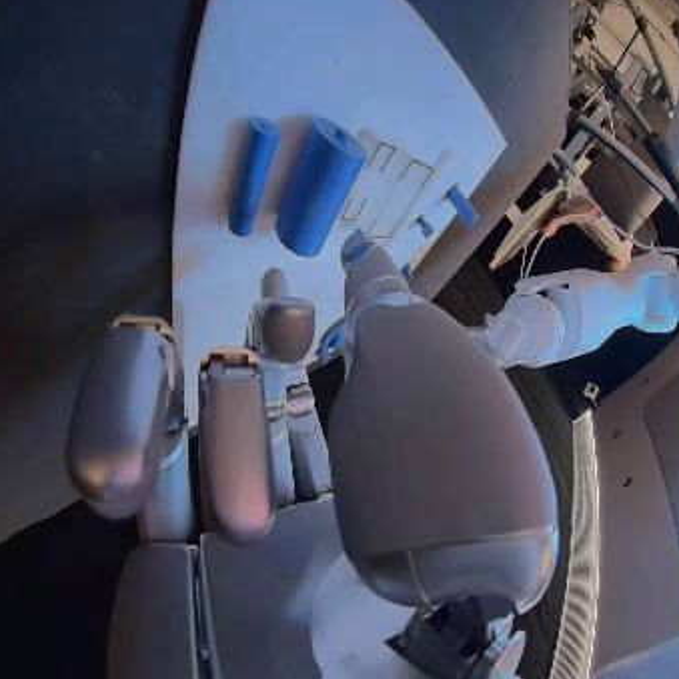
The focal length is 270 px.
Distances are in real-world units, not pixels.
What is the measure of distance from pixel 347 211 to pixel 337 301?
15.6cm

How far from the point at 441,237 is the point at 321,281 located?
27.8 cm

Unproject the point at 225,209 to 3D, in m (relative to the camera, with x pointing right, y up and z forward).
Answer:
(-0.061, 0.056, 0.132)

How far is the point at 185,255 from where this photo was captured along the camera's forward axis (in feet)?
0.442

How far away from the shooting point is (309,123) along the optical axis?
12.5 centimetres

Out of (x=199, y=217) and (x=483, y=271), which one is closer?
(x=199, y=217)

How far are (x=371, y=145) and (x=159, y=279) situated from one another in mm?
144

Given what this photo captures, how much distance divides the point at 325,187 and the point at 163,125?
0.261 feet

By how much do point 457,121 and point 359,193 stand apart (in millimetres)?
119

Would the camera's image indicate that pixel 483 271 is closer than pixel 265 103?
No

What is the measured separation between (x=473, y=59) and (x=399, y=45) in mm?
89

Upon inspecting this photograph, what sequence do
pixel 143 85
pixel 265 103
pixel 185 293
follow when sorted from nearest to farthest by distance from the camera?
pixel 143 85 → pixel 265 103 → pixel 185 293

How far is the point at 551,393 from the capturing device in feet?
7.174

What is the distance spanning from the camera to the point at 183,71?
0.239 feet

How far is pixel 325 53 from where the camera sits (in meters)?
0.099

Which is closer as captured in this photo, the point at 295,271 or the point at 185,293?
the point at 185,293

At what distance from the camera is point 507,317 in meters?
0.371

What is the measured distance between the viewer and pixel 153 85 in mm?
69

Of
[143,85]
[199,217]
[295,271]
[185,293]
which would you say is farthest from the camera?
[295,271]

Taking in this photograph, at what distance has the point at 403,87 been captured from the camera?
14.0cm

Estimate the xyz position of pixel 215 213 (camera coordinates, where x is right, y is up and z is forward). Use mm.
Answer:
(-66, 54, 129)

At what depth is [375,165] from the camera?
165 millimetres

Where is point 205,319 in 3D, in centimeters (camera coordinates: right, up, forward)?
(-10.0, 1.2, 18.7)
